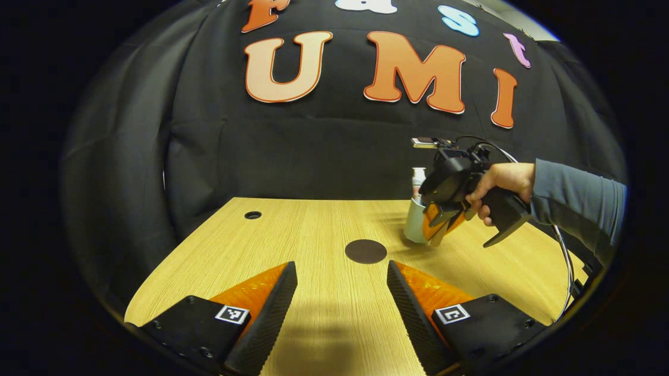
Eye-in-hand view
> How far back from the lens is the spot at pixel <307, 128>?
60.2 centimeters
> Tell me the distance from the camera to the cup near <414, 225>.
40.9 centimeters
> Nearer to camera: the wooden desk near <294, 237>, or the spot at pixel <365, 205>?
the wooden desk near <294, 237>
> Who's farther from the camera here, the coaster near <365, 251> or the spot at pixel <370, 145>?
the spot at pixel <370, 145>
